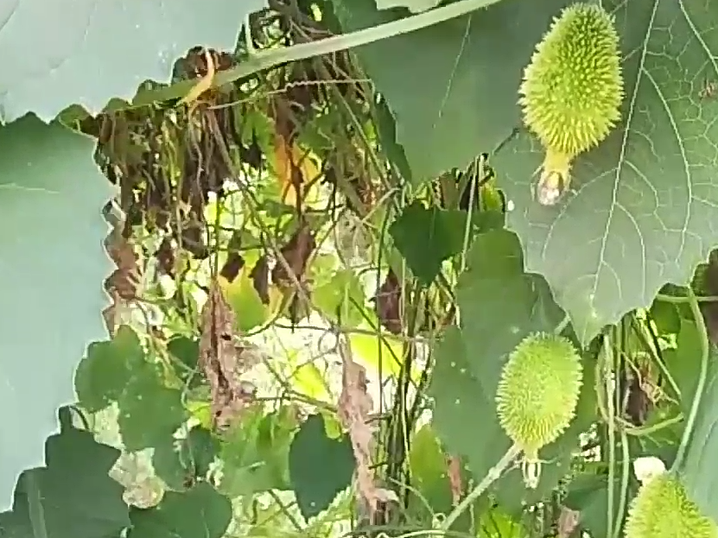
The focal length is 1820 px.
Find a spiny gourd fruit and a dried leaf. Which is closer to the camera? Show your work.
Spiny gourd fruit: pixel (538, 394), depth ≈ 72.6 cm
Dried leaf: pixel (359, 427), depth ≈ 94.7 cm
Depths: 72.6 < 94.7
Closer: spiny gourd fruit
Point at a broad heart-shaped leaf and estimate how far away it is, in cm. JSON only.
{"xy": [485, 357], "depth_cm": 79.9}
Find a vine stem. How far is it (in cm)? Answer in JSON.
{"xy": [700, 384], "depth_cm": 77.4}
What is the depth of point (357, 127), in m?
0.92
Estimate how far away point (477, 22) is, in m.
0.70
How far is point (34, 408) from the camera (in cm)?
60.7
